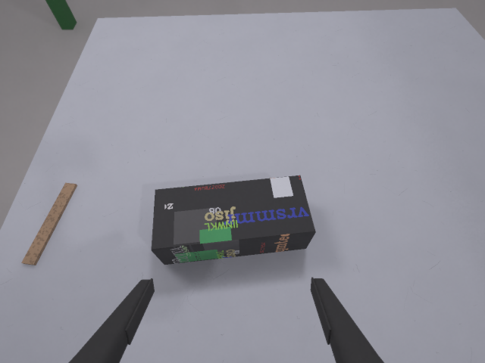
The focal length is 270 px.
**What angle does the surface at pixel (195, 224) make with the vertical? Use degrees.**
90

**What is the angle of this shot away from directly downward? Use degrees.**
32

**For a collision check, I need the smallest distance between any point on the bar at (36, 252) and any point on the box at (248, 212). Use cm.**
10.2

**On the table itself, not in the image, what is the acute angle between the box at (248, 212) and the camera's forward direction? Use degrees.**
84

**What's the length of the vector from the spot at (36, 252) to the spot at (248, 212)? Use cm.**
19.8

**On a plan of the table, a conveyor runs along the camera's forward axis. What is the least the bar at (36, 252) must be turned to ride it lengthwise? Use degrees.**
8

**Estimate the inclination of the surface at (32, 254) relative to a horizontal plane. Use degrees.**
0

